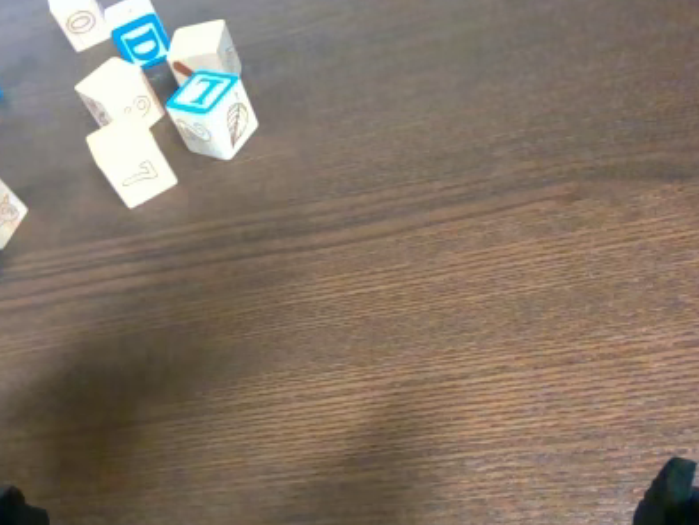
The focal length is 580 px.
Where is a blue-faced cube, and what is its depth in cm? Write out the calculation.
Location: (141, 38)
Endpoints: (116, 44), (159, 23)
Apparent size = sqrt((159 - 116)**2 + (44 - 23)**2) = 48 px
True size ~ 3.0 cm
Distance = focal length * true size / apparent size = 580 * 3.0 / 48 = 36.2 cm
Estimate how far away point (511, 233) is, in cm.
23.6
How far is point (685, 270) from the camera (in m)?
0.209
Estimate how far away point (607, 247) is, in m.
0.222
